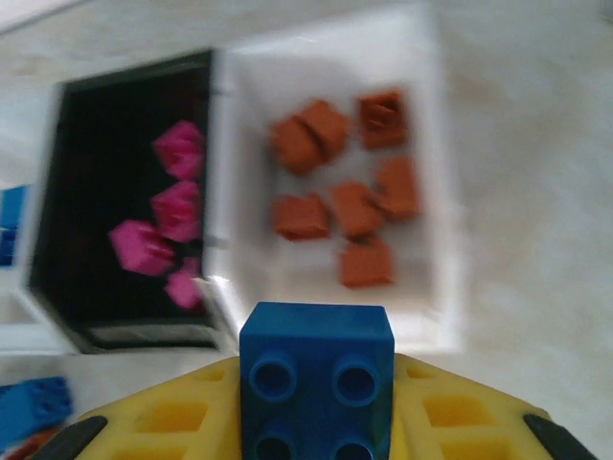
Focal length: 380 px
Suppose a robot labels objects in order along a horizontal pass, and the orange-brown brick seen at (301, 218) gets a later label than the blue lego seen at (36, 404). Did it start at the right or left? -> left
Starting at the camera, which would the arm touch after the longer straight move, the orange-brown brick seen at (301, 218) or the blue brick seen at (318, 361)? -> the orange-brown brick
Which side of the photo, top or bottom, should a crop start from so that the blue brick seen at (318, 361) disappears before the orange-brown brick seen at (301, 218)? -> bottom
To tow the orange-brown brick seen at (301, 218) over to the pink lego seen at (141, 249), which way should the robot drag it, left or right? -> left
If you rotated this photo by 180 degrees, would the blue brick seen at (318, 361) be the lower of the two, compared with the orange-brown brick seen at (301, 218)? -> no
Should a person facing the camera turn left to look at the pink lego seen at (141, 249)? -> no
